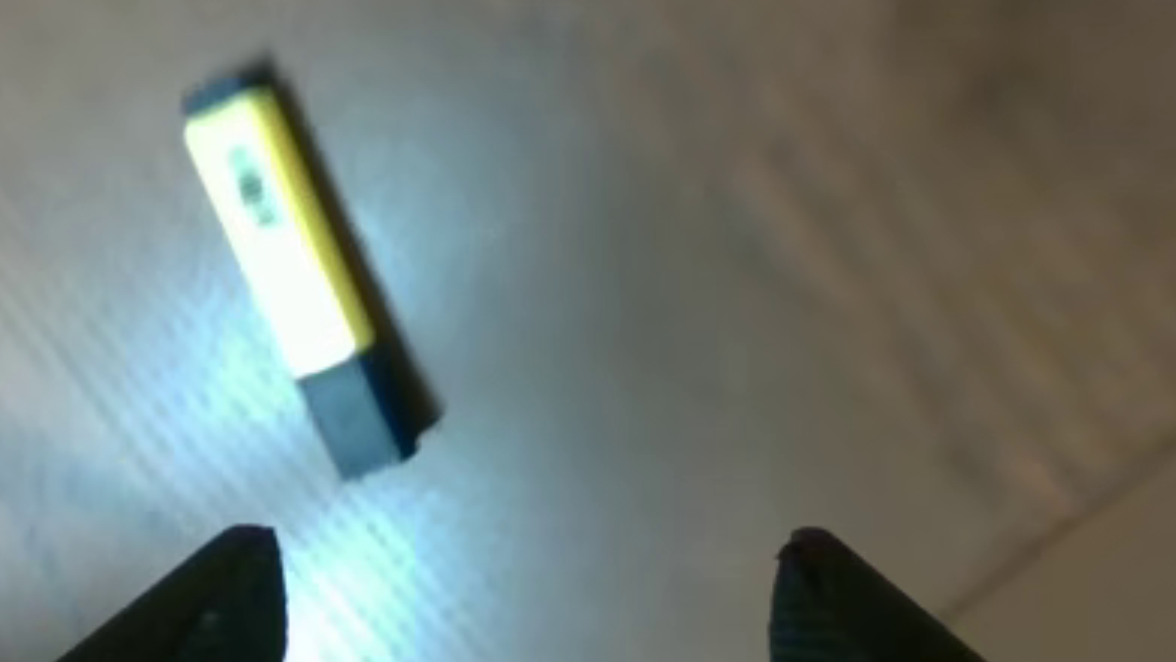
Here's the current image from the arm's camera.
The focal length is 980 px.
**Can you estimate how wide the yellow highlighter at pixel (248, 142) actually is?**
Around 30 millimetres.

**longest dimension the yellow highlighter at pixel (248, 142)**
Around 117 millimetres.

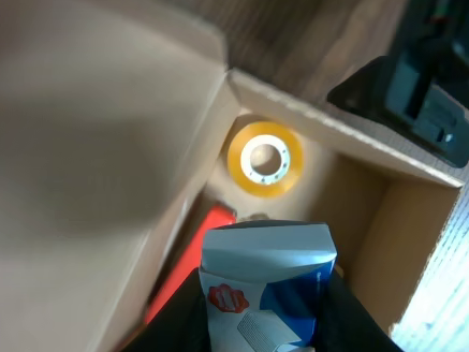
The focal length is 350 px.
**Can you estimate how wide the yellow tape roll at pixel (266, 185) actually is?**
Around 55 millimetres.

